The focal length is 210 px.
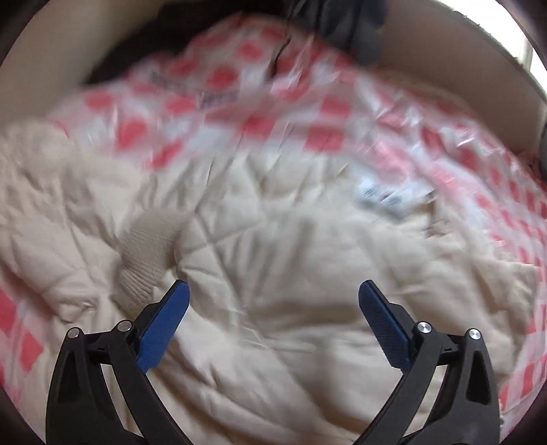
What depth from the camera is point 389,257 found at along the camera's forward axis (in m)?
0.18

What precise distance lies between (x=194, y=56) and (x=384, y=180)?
18.31 inches

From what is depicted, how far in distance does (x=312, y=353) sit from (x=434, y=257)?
16.3 centimetres

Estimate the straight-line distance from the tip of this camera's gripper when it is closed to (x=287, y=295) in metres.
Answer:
0.04

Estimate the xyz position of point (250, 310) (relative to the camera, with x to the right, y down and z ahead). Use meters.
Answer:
(-0.017, 0.070, 0.158)

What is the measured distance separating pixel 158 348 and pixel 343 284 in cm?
15.0

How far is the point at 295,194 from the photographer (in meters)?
0.23

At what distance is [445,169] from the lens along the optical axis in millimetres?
260

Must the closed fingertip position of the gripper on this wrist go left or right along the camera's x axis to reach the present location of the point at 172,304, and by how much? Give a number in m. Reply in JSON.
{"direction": "left", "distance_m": 0.049}

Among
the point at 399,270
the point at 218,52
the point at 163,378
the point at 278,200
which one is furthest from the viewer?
the point at 218,52

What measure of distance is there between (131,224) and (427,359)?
256 millimetres

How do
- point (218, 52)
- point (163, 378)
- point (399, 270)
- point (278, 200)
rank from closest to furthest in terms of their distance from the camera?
point (163, 378) → point (399, 270) → point (278, 200) → point (218, 52)

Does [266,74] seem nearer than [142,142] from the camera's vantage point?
No

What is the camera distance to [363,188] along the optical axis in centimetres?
23.6

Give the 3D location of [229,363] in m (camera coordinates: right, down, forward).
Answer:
(-0.031, 0.104, 0.130)

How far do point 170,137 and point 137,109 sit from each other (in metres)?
0.12

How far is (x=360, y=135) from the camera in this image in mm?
289

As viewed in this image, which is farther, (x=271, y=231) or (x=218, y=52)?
(x=218, y=52)

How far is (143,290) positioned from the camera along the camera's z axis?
0.507 ft

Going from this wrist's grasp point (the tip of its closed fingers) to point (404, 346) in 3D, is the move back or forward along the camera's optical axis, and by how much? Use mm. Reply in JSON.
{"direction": "back", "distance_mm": 73}

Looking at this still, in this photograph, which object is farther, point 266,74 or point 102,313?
point 266,74

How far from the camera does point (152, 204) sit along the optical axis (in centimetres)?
21.3

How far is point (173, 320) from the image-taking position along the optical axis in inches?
3.40

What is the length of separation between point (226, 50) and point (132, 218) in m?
0.42

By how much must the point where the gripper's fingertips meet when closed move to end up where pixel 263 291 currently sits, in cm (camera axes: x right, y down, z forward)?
(-0.8, 2.0, 3.9)

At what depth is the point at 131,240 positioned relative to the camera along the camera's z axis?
0.597ft

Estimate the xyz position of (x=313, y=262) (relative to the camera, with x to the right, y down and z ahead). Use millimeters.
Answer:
(37, 35, 184)
